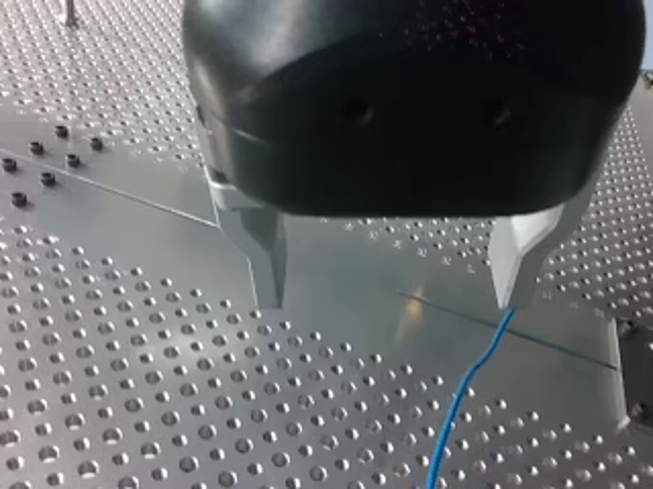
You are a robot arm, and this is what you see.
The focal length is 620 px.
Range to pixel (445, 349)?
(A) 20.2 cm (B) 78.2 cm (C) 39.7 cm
C
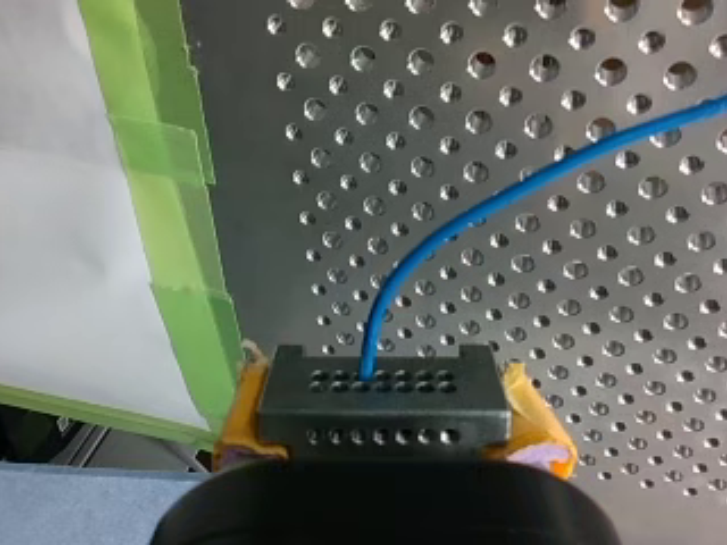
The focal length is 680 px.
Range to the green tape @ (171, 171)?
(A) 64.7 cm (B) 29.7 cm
B
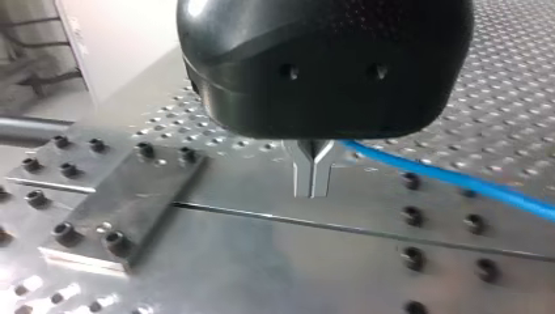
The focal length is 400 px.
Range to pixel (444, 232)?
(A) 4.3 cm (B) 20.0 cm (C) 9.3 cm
B
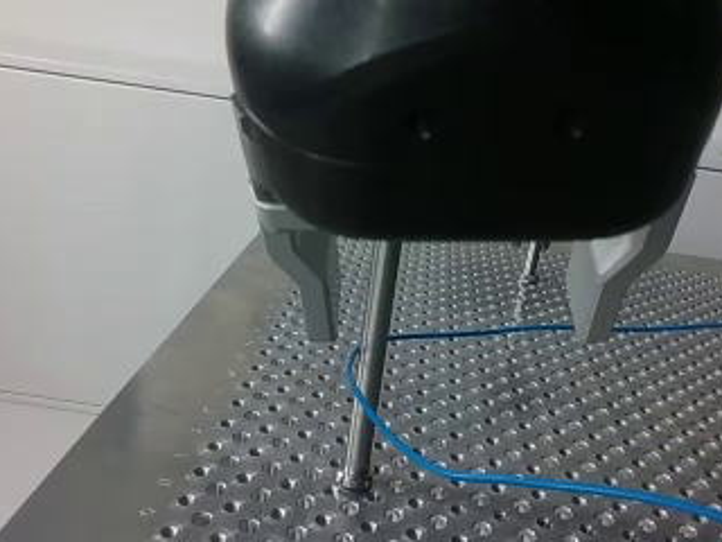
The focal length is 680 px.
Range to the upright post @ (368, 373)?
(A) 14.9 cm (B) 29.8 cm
B
